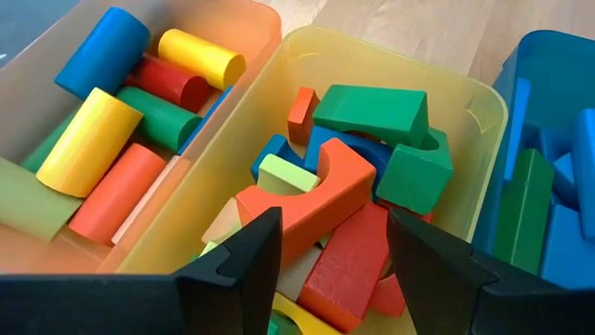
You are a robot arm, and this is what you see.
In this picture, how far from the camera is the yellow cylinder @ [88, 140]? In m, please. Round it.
About 0.17 m from the camera.
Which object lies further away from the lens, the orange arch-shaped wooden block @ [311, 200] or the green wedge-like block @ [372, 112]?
the green wedge-like block
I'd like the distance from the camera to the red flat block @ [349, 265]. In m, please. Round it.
I'd say 0.14 m.
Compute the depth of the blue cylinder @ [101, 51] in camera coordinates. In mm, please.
187 mm or so.
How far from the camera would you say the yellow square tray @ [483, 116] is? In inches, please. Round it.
That's 6 in.
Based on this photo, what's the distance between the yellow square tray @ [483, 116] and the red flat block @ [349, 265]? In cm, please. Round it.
Straight line: 11 cm.
